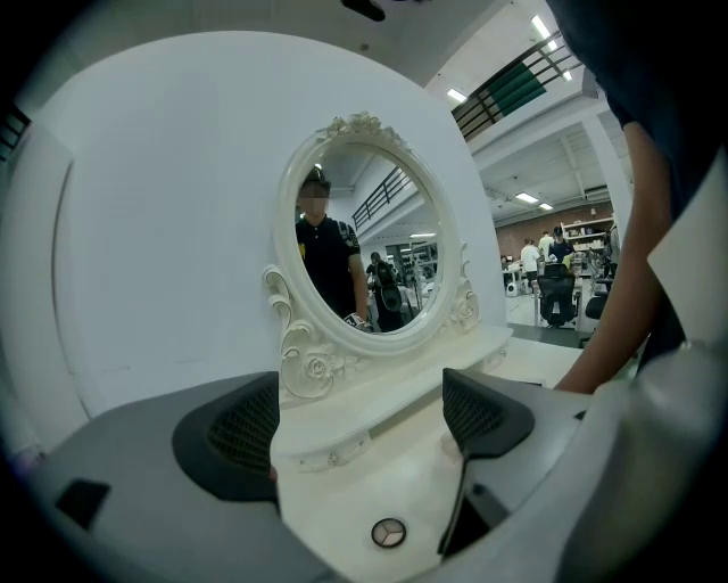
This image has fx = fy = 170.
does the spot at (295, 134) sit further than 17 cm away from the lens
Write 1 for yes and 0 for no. 1
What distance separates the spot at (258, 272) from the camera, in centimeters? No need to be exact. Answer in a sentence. The spot at (258, 272) has a depth from the camera of 33 cm.
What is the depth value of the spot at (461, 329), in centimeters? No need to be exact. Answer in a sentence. The estimated depth of the spot at (461, 329) from the camera is 54 cm.
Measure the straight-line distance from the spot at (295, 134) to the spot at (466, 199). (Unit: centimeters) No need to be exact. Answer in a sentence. The estimated distance from the spot at (466, 199) to the spot at (295, 134) is 69 cm.
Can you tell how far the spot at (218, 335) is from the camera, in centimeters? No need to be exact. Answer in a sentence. The distance between the lens and the spot at (218, 335) is 31 cm.
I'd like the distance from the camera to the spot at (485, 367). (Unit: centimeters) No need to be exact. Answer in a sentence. Seen from the camera, the spot at (485, 367) lies at a depth of 43 cm.
